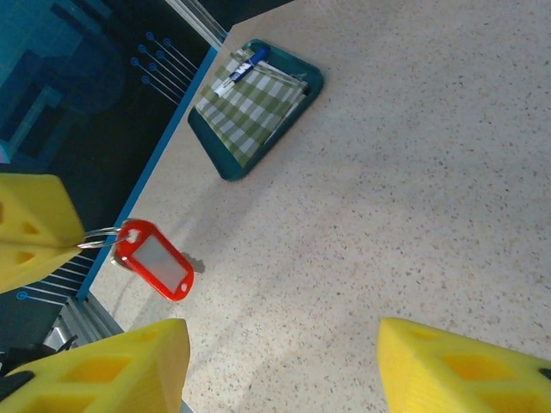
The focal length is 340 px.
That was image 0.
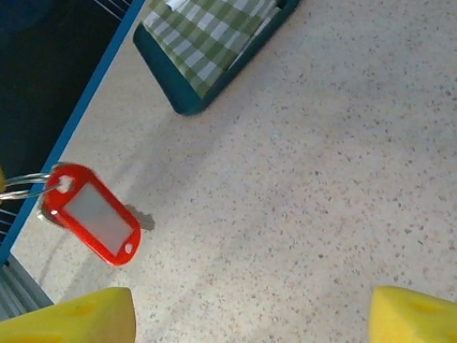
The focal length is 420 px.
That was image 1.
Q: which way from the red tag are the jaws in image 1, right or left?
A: right
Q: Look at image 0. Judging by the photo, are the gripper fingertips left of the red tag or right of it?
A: right
